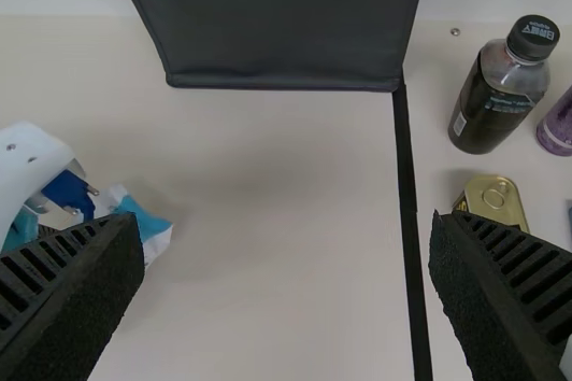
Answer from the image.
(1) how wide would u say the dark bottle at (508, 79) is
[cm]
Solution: 7.1 centimeters
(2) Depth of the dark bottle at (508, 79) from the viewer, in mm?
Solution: 395 millimeters
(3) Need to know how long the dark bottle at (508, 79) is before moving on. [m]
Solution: 0.160 meters
